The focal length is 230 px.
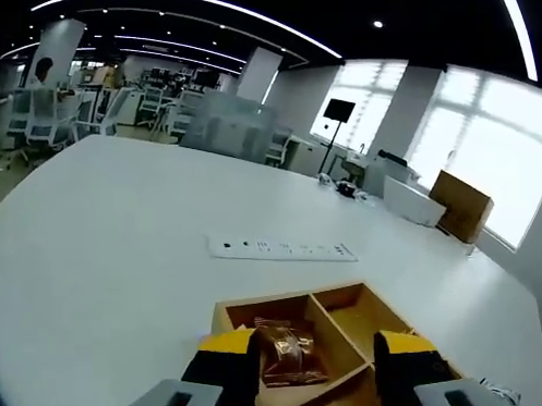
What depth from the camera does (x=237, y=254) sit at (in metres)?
0.32

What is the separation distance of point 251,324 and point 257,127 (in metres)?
1.05

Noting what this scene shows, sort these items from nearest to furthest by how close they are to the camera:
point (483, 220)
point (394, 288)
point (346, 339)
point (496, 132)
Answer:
1. point (346, 339)
2. point (394, 288)
3. point (483, 220)
4. point (496, 132)

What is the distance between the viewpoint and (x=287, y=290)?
0.939 feet

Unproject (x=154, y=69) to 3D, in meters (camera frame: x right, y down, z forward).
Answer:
(-3.330, -3.641, 4.839)

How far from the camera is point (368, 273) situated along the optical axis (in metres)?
0.39

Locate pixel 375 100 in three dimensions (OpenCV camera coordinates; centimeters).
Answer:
(153.6, -164.4, 303.6)

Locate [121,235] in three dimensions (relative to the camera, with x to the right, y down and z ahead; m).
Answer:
(-0.212, 0.038, 0.268)

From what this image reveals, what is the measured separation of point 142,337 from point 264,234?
0.28 metres

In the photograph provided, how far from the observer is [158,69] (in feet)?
15.87

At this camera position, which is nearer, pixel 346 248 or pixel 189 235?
pixel 189 235

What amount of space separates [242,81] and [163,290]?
5.46 meters

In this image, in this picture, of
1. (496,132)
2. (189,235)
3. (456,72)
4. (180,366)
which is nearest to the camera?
(180,366)

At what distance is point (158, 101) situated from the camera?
13.777ft

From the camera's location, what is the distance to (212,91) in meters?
1.06

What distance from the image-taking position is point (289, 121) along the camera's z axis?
16.673 ft

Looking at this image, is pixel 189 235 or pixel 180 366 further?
pixel 189 235

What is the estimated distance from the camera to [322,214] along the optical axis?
1.983 ft

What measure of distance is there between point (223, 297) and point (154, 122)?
518.8 cm

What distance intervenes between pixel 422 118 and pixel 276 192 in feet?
8.56

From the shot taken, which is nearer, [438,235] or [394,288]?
[394,288]

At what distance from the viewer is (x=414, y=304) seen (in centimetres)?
32.5

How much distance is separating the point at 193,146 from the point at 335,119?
2741 millimetres
